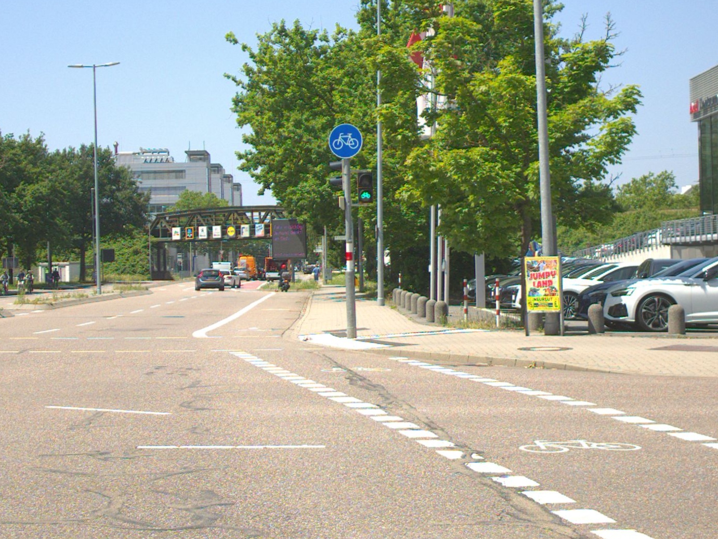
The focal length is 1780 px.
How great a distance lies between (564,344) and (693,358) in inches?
116

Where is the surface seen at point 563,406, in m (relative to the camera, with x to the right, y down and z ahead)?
(1.89, 1.25, 16.47)

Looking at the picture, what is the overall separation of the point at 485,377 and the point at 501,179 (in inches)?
409

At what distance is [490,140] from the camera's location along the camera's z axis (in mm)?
34353

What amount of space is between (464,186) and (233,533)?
23.6 metres

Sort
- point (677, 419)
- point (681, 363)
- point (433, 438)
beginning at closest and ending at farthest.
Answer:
1. point (433, 438)
2. point (677, 419)
3. point (681, 363)

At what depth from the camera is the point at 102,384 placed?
790 inches

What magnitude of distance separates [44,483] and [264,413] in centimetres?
493

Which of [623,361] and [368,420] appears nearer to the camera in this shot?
[368,420]

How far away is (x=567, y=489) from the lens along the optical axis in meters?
11.1

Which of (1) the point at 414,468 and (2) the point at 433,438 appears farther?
(2) the point at 433,438

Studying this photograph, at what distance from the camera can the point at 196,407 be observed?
16.8 metres

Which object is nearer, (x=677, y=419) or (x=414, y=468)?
(x=414, y=468)

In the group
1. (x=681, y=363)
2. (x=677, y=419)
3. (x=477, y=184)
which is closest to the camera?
(x=677, y=419)

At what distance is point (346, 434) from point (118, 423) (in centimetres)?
212

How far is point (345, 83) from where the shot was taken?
63937 mm

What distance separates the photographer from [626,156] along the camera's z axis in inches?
1213

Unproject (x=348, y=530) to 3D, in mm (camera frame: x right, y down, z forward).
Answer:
(-57, 1385, 9550)

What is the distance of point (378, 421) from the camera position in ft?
49.8

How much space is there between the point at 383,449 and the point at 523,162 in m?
19.4

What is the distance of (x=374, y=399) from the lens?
687 inches

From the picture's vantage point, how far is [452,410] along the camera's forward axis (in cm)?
1622

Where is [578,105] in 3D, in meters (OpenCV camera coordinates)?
(3.94, -2.92, 32.04)
